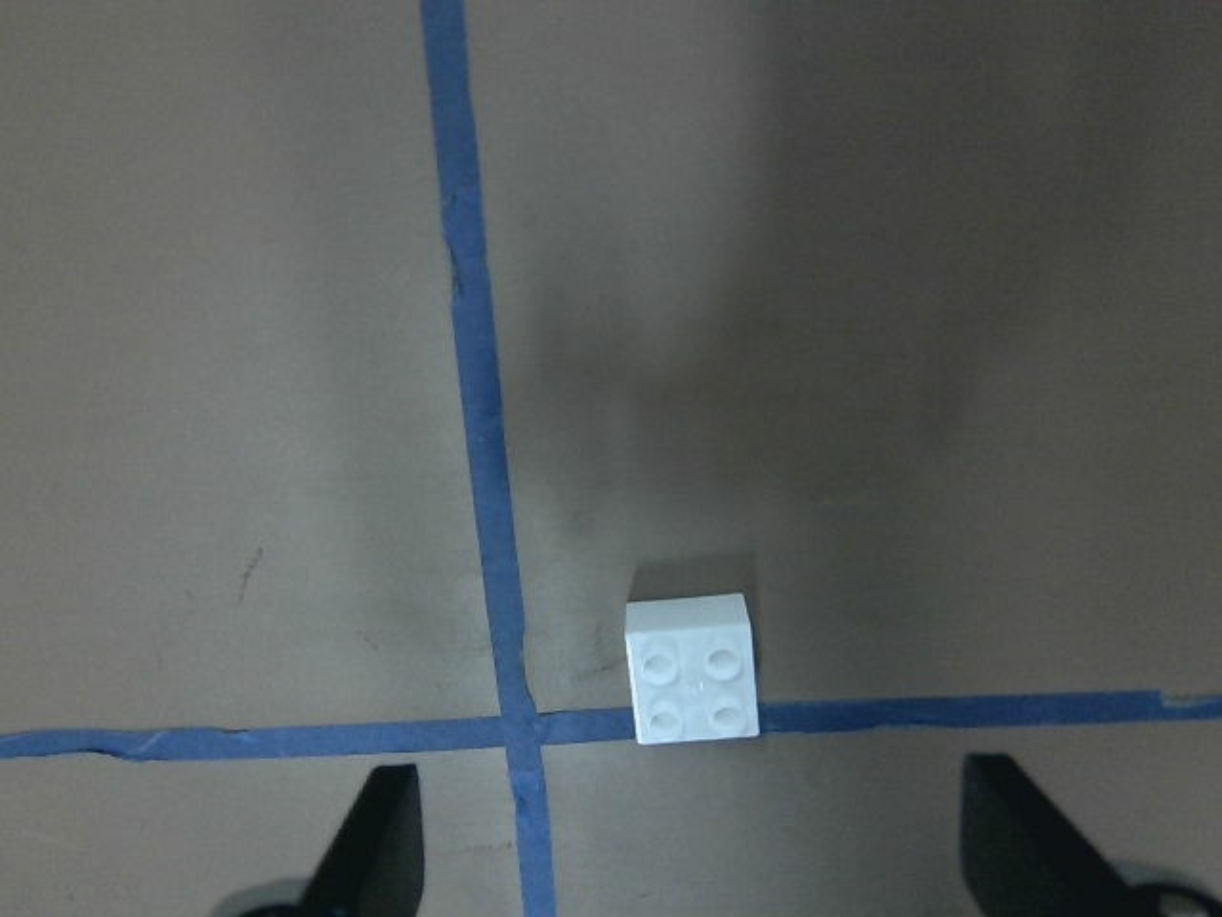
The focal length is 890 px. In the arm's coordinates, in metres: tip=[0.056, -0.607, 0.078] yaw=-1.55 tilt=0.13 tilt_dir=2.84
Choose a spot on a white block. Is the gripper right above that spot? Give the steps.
White block: at (690, 644)
Where the gripper would land: (677, 633)
Offset right in the picture ≈ 0.003 m
Offset up in the picture ≈ -0.003 m
Picture right, in the arm's axes = (cos(yaw), sin(yaw)) = (cos(-1.55), sin(-1.55)) = (0.021, -1.000)
Picture up, in the arm's axes = (-sin(yaw), cos(yaw)) = (1.000, 0.021)
Move = offset right × picture right + offset up × picture up = 0.003 × (0.021, -1.000) + (-0.003) × (1.000, 0.021) = (-0.003, -0.003) m
New position = tip + move = (0.056, -0.607) + (-0.003, -0.003) = (0.053, -0.610) m
Length of the move = √((-0.003)² + (-0.003)²) = 0.004 m
Lined up (within 0.02 m)? 0.004 < 0.02, so yes
